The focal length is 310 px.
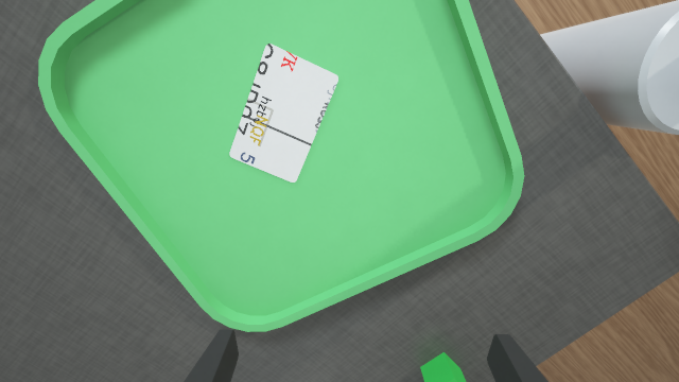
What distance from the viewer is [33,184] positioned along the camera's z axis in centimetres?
24.6

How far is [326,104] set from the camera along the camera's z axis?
0.225m

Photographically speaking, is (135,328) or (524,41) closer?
(524,41)

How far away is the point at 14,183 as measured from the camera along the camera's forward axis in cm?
24.6

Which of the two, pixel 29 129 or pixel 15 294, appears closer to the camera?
pixel 29 129

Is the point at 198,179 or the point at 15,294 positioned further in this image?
the point at 15,294

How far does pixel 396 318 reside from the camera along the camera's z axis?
0.290 meters

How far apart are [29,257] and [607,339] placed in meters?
2.000

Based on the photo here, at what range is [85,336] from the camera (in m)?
0.294

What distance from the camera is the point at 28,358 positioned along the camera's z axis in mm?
302

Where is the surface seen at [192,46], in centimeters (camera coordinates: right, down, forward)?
(-10.0, -9.8, 21.3)

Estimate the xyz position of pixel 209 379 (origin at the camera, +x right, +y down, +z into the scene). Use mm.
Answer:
(-45, 65, 107)

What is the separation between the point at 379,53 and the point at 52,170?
0.263 m

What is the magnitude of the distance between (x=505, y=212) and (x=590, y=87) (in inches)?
4.83

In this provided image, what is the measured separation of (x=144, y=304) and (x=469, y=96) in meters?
0.324

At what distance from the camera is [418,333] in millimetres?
296

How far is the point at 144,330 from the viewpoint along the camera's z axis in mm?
293
